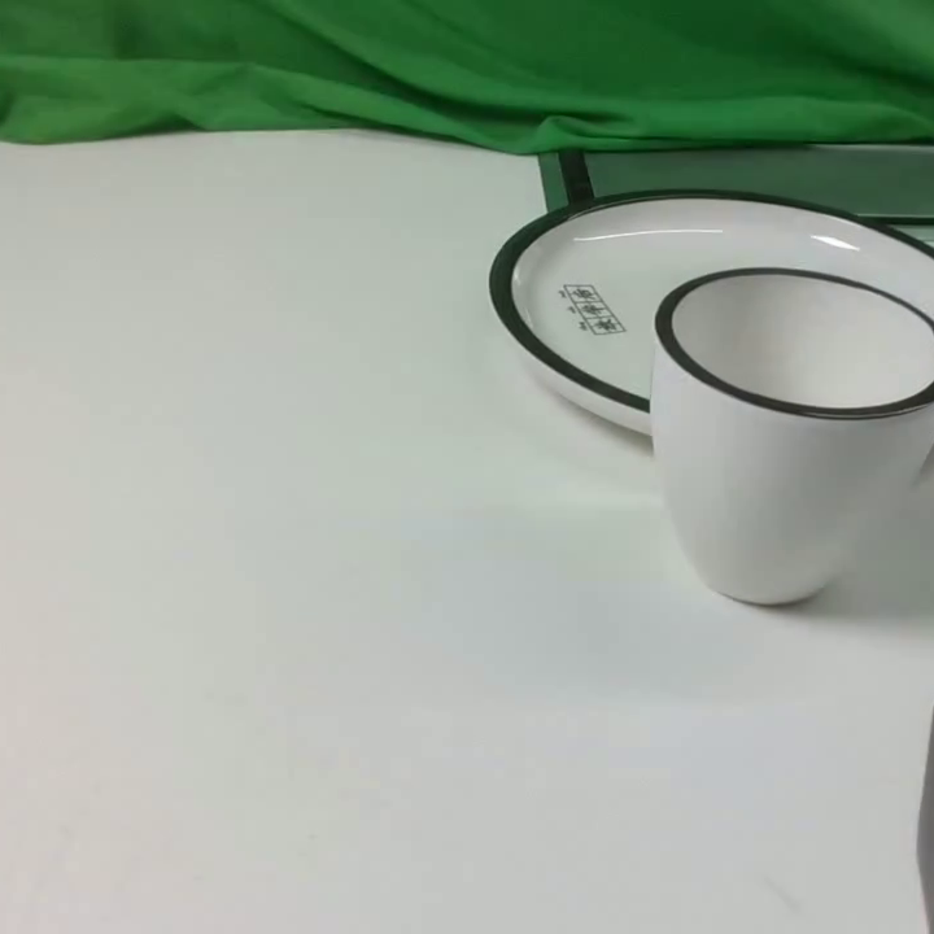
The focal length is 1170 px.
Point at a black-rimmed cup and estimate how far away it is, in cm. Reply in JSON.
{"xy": [806, 367], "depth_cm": 33.3}
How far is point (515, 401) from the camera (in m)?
0.401
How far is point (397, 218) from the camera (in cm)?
51.2
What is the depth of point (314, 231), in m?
0.496
